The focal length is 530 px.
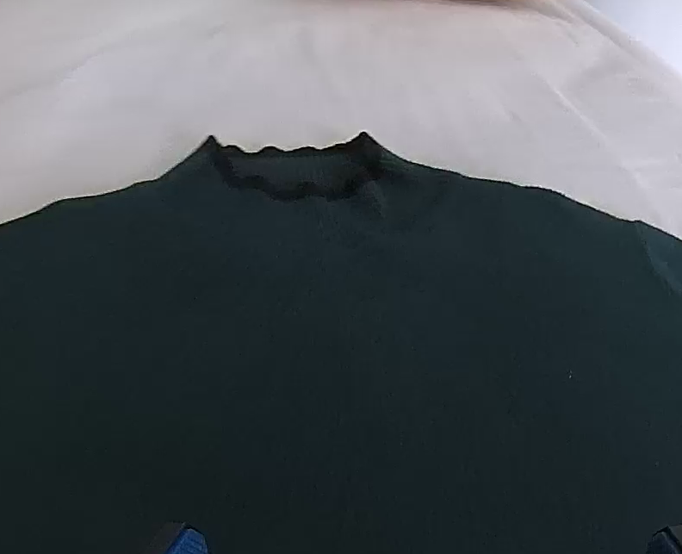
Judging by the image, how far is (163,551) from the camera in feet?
0.314

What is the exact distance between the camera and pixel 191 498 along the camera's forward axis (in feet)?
0.567

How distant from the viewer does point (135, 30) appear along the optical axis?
470mm

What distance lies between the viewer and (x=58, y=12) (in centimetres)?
54.8

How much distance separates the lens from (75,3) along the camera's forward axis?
22.49 inches
